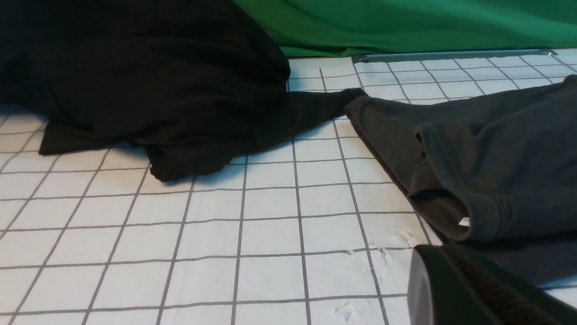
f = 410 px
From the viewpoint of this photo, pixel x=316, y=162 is 395 millimetres away.
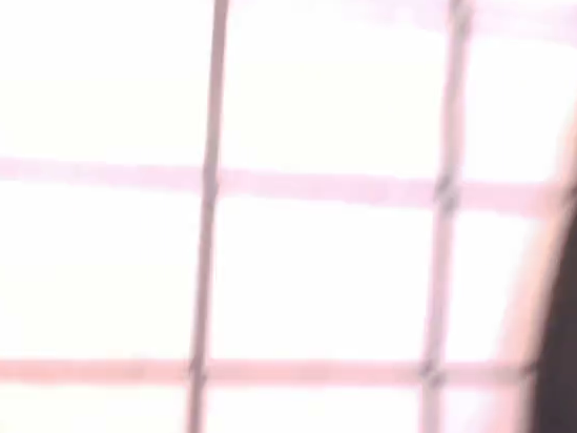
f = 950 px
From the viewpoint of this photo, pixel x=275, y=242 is 185 millimetres away.
